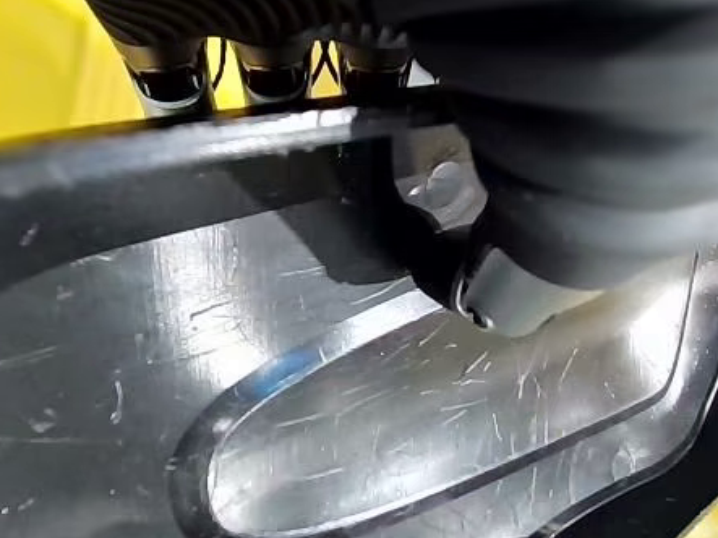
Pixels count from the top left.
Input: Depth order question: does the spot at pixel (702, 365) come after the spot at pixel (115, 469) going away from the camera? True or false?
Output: true
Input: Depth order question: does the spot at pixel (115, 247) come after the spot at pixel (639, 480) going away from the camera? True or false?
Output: false
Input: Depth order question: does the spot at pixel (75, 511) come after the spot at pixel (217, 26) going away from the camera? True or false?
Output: true
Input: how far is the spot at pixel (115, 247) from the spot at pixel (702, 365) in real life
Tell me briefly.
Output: Around 23.0 centimetres.
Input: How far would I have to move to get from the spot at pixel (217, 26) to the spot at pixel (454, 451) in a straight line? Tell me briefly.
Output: Roughly 13.4 centimetres.
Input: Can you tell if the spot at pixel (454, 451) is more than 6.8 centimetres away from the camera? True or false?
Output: true
